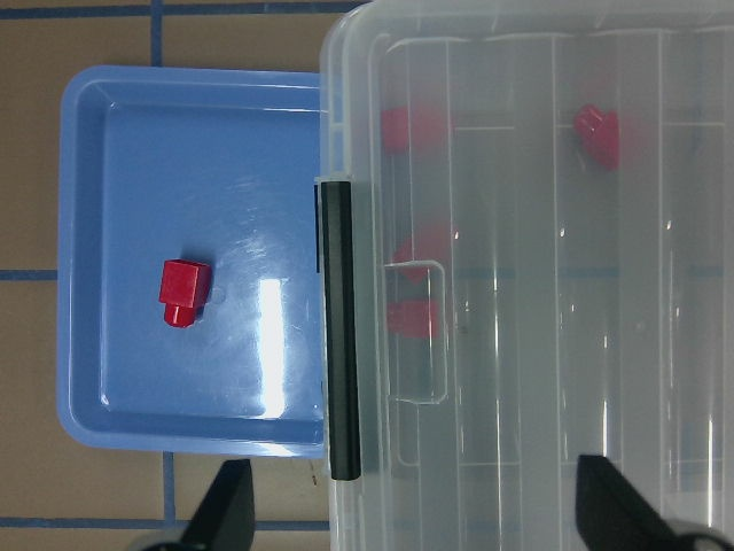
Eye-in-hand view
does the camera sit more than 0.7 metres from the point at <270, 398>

no

